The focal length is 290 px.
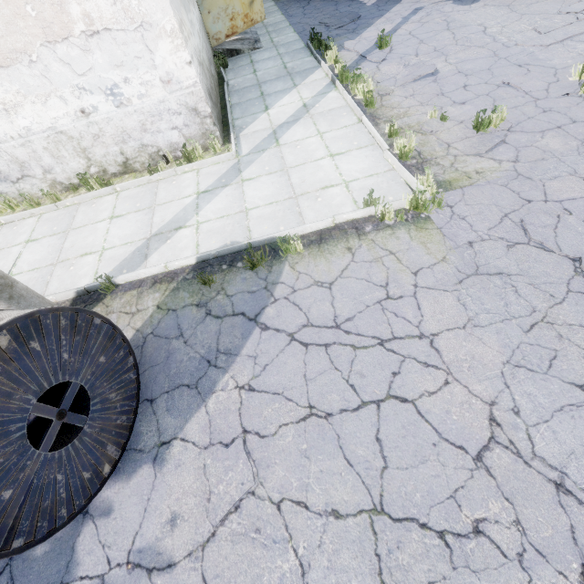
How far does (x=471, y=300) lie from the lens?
3818 millimetres

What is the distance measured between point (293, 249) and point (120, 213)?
4.35 m

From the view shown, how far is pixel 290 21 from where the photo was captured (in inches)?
488

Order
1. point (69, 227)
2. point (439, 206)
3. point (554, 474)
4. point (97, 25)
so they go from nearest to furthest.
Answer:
1. point (554, 474)
2. point (439, 206)
3. point (97, 25)
4. point (69, 227)

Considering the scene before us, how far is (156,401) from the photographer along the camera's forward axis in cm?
383

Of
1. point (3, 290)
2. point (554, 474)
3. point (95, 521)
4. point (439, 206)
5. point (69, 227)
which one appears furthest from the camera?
point (69, 227)

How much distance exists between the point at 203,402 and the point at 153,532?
1.31m

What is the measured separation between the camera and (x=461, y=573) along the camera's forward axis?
2461 mm

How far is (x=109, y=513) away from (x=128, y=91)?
7.36m

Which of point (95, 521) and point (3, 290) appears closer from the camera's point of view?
point (95, 521)

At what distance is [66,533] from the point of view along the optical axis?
10.4 ft

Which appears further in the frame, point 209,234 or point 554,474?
point 209,234

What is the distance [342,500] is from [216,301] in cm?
306

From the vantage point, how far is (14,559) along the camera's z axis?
3.11 meters

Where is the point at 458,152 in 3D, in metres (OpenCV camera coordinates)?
(3.16, -2.64, 5.54)

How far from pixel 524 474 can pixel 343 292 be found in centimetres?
269

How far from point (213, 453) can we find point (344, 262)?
312cm

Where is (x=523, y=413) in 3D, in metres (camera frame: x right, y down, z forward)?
(2.39, 1.26, 3.02)

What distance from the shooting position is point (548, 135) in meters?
5.35

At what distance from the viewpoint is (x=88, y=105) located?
20.2 feet

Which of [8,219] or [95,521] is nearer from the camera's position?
[95,521]

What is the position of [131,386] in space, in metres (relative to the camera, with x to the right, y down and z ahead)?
(-2.02, 1.19, 3.68)

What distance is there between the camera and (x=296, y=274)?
4605 millimetres
